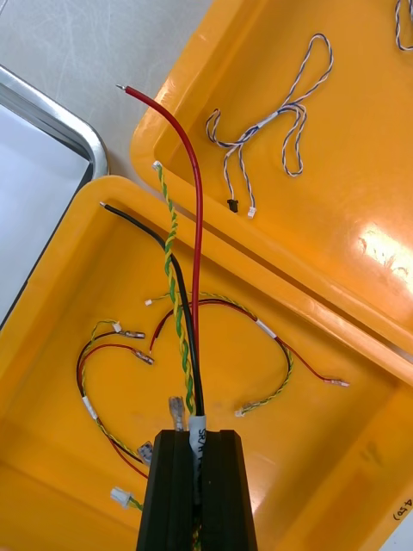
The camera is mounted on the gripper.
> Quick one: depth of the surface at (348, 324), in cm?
24.1 cm
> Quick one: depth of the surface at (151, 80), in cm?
27.1 cm
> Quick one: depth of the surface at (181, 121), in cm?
24.6 cm
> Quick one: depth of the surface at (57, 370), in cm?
30.3 cm
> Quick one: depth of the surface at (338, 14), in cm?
26.6 cm
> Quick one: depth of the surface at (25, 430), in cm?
31.2 cm
